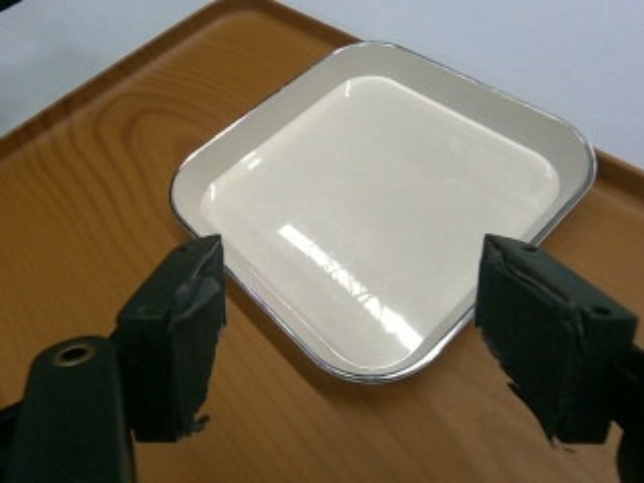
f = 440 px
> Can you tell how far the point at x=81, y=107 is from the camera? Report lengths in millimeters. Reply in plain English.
Seen from the camera, the point at x=81, y=107 lies at a depth of 288 mm.
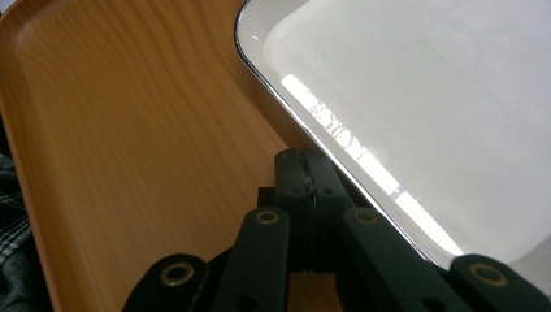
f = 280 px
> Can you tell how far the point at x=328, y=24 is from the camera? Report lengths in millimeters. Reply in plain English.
Seen from the camera, the point at x=328, y=24 lies at a depth of 137 mm.
